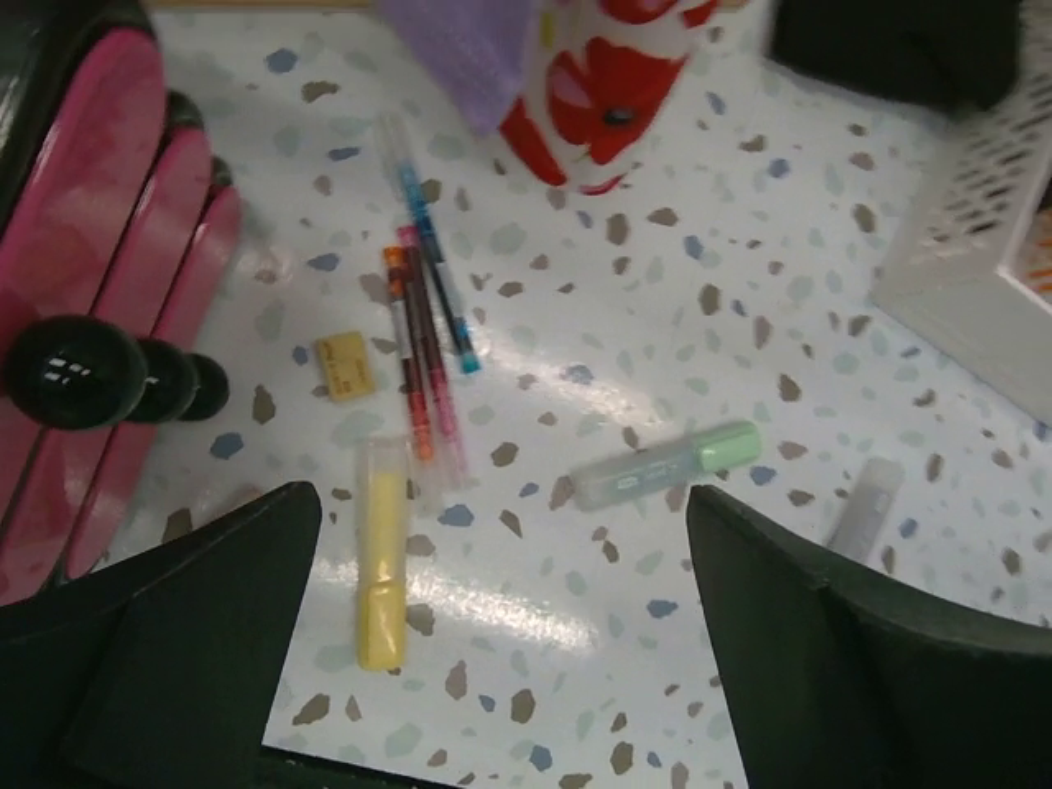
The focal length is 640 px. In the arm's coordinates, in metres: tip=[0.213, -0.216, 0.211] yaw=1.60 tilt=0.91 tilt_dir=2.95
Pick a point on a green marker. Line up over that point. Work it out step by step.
Green marker: at (664, 466)
Going straight down, the gripper lands at: (417, 461)
Offset right in the picture ≈ 0.137 m
Offset up in the picture ≈ -0.005 m
Picture right, in the arm's axes = (cos(yaw), sin(yaw)) = (cos(1.60), sin(1.60)) = (-0.029, 1.000)
Picture up, in the arm's axes = (-sin(yaw), cos(yaw)) = (-1.000, -0.029)
Move = offset right * picture right + offset up * picture up = 0.137 * (-0.029, 1.000) + (-0.005) * (-1.000, -0.029) = (0.001, 0.137) m
New position = tip + move = (0.213, -0.216) + (0.001, 0.137) = (0.214, -0.079) m
Distance to move = sqrt(0.001^2 + 0.137^2) = 0.137 m
Lined up already (within 0.02 m)? 0.137 >= 0.02, so no
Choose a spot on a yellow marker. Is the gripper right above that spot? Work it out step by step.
Yellow marker: at (382, 559)
Going straight down, the gripper lands at: (417, 461)
Offset right in the picture ≈ -0.018 m
Offset up in the picture ≈ -0.048 m
Picture right, in the arm's axes = (cos(yaw), sin(yaw)) = (cos(1.60), sin(1.60)) = (-0.029, 1.000)
Picture up, in the arm's axes = (-sin(yaw), cos(yaw)) = (-1.000, -0.029)
Move = offset right * picture right + offset up * picture up = -0.018 * (-0.029, 1.000) + (-0.048) * (-1.000, -0.029) = (0.049, -0.017) m
New position = tip + move = (0.213, -0.216) + (0.049, -0.017) = (0.262, -0.233) m
Distance to move = sqrt(0.049^2 + (-0.017)^2) = 0.052 m
Lined up (within 0.02 m)? 0.052 >= 0.02, so no
